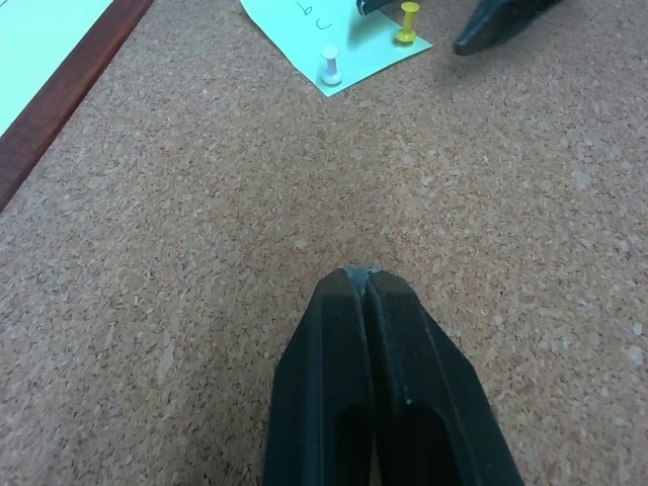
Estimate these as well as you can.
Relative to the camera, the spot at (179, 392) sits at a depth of 9.3 centimetres.
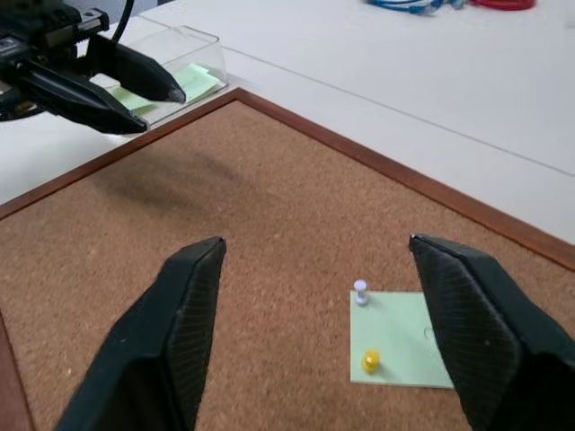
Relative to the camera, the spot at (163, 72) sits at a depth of 25.4 centimetres.
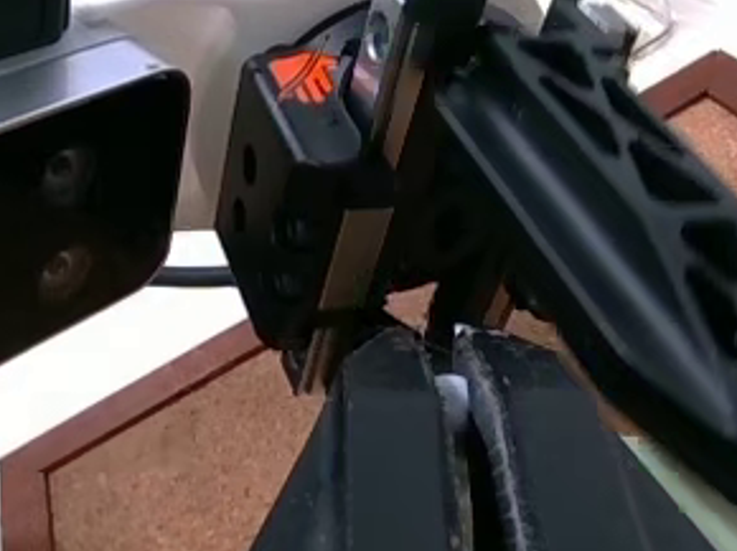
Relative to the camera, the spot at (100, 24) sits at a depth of 13.8 centimetres.
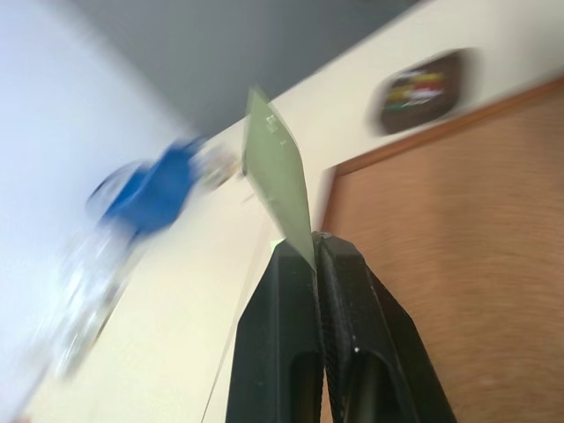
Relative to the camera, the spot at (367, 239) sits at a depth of 24.8 centimetres.
